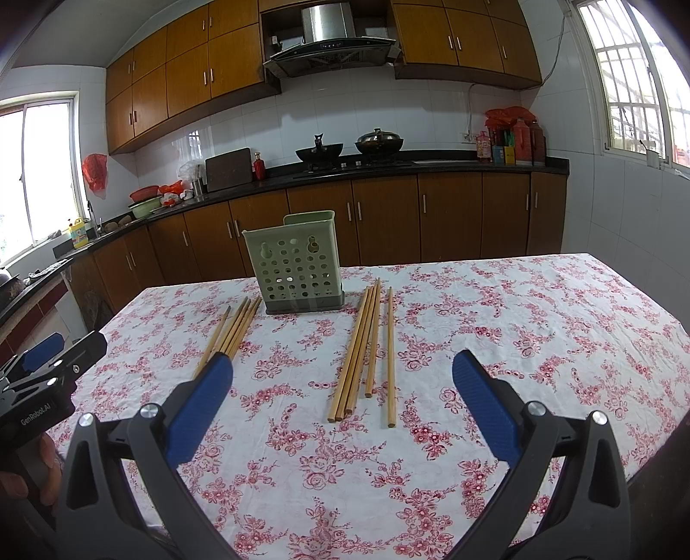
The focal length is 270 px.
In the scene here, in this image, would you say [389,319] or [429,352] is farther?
[389,319]

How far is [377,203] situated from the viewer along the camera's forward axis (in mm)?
1472

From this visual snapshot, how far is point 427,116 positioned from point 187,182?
2043 mm

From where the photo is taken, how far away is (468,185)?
1.387 m

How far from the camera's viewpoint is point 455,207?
4.765 ft

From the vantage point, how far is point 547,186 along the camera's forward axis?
4.318 feet

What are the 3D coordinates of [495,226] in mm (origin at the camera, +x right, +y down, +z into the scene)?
(976, -350, 1481)

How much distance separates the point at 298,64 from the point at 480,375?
2.013m

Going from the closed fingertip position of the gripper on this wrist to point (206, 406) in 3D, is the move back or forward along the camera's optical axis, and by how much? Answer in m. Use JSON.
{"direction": "back", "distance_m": 0.047}

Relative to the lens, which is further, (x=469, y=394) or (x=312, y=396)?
(x=312, y=396)

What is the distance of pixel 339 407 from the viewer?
9.56 inches

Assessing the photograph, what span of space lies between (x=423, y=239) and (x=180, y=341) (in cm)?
144.9

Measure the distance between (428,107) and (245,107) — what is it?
1.451m

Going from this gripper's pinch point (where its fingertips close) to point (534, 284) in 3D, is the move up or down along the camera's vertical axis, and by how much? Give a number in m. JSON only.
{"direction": "up", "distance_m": 0.029}

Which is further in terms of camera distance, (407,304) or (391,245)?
(391,245)

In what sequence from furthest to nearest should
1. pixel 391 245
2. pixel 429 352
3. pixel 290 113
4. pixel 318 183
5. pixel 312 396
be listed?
pixel 290 113 → pixel 391 245 → pixel 318 183 → pixel 429 352 → pixel 312 396

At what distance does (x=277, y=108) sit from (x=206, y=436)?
2.155 m

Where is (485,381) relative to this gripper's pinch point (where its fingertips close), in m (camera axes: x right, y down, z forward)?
(0.051, 0.001, -0.046)

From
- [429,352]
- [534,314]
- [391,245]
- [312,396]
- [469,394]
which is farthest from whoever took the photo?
[391,245]

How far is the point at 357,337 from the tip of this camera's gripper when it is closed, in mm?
212

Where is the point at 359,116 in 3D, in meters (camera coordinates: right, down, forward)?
(0.117, -1.240, 1.723)

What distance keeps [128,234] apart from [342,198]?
58.98 inches

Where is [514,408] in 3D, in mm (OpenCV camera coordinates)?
(56, 42, 66)

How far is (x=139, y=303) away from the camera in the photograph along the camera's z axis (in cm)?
51.6

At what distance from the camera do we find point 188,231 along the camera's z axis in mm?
1572

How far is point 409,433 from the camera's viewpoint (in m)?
0.208

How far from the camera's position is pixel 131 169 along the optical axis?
1.819m
